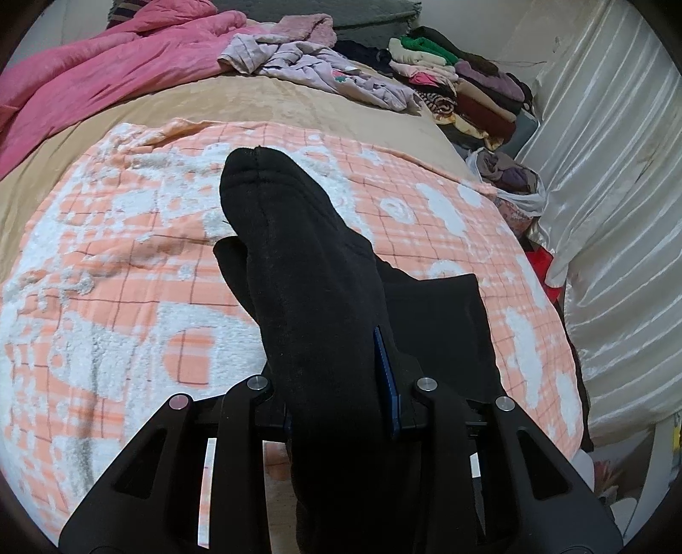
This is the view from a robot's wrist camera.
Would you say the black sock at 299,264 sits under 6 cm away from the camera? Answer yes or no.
No
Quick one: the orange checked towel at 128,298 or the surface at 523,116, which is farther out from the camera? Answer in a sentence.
Between the surface at 523,116 and the orange checked towel at 128,298, the more distant from the lens is the surface at 523,116.
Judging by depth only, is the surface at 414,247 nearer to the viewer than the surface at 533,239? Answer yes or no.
Yes
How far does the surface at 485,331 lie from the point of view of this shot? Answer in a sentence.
Looking through the camera, the surface at 485,331 is about 28.7 cm away.
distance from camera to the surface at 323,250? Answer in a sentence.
From the look of it, the surface at 323,250 is 12.3 cm from the camera.
